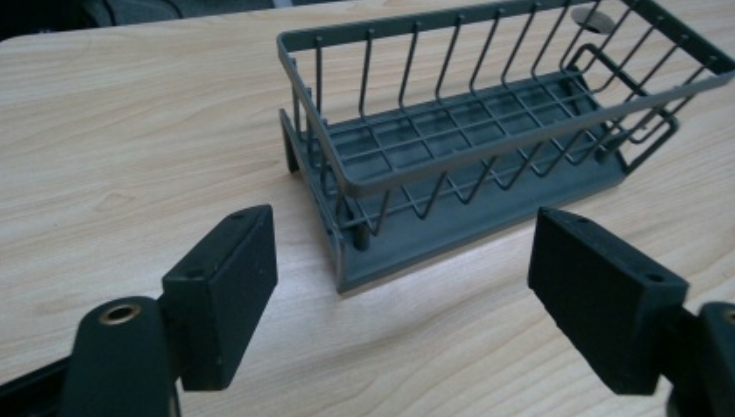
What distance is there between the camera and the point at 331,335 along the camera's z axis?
0.206 m

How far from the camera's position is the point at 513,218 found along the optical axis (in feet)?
0.808

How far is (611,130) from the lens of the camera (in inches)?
9.10

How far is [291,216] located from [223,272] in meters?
0.177

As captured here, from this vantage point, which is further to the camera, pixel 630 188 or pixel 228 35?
pixel 228 35

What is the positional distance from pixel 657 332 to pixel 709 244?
28.5cm

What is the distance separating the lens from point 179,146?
26.0cm

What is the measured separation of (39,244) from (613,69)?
40.1cm

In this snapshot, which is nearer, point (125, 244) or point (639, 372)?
point (639, 372)

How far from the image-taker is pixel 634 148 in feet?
0.960

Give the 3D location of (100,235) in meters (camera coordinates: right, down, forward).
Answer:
(-0.156, 0.016, 0.220)

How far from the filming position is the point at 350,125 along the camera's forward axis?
0.818ft

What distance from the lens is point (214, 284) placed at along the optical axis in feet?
0.208

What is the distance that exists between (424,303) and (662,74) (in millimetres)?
351

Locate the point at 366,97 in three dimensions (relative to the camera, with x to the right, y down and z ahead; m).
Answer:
(-0.001, -0.090, 0.307)

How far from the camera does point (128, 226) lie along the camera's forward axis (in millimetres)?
225

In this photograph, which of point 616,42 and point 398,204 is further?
point 616,42
